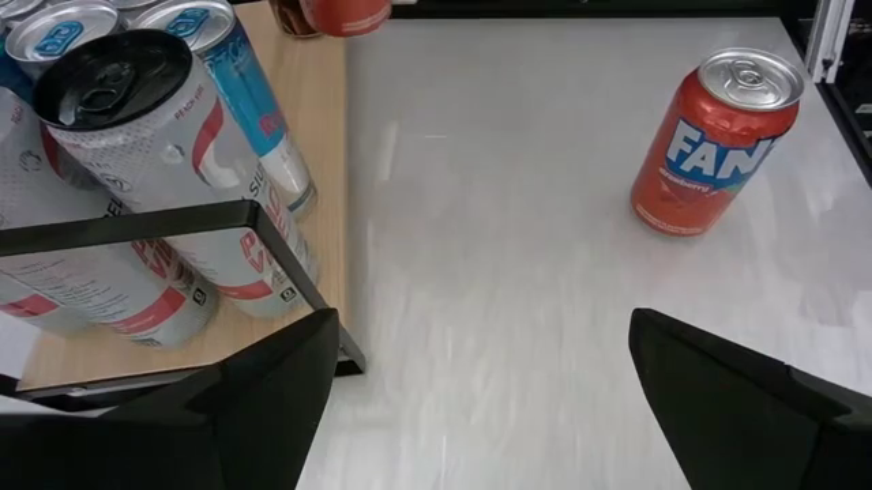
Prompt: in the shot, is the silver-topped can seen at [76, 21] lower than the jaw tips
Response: no

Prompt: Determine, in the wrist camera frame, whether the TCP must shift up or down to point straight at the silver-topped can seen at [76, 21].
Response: up

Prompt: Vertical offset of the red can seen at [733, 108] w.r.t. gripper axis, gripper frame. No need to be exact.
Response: 5 centimeters up

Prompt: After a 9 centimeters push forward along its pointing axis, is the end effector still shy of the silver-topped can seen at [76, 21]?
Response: yes

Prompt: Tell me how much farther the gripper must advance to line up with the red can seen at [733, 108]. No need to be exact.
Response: ~16 centimeters

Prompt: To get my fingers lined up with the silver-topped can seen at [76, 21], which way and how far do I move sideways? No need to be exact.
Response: 19 centimeters to the left

